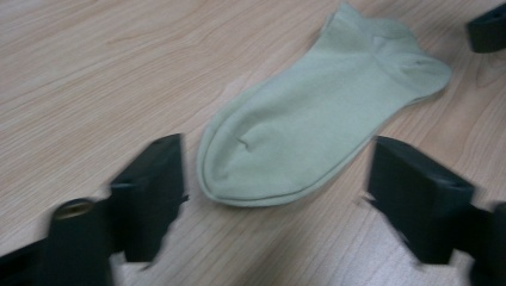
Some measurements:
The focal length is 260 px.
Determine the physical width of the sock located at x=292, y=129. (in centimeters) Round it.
7 centimeters
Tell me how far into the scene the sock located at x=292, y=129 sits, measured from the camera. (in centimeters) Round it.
16 centimeters
